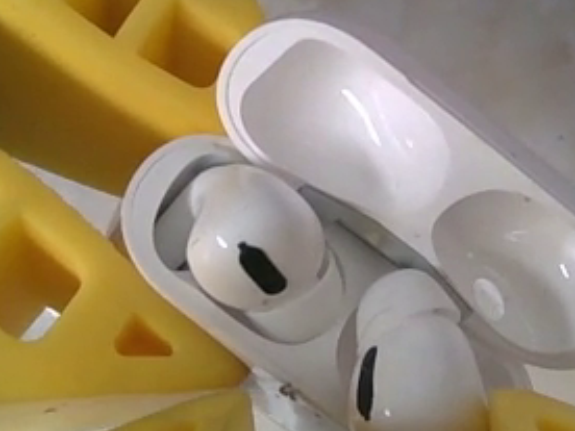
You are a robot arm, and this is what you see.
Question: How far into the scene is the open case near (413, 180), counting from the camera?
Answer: 9.6 cm

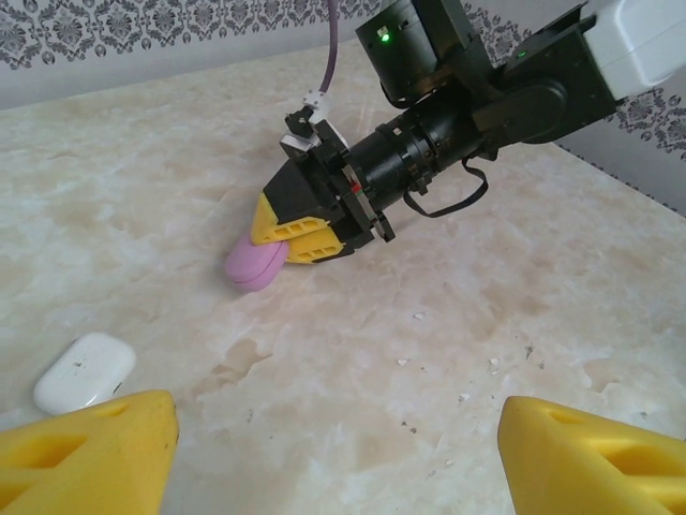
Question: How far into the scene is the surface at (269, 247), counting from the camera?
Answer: 33.6 cm

